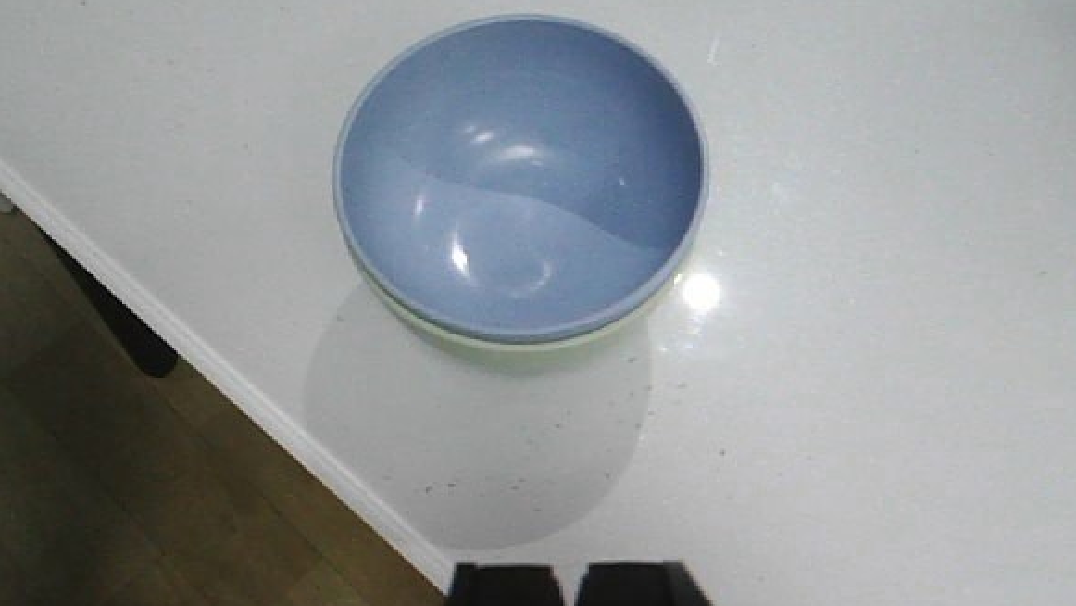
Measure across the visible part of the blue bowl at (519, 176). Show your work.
Physical size ≈ 13.4 cm
Edge pixels: (334, 180), (704, 180)
Apparent size = 704 − 334 = 370 px
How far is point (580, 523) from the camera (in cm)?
34.8
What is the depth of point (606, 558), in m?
0.341
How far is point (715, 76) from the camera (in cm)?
44.3
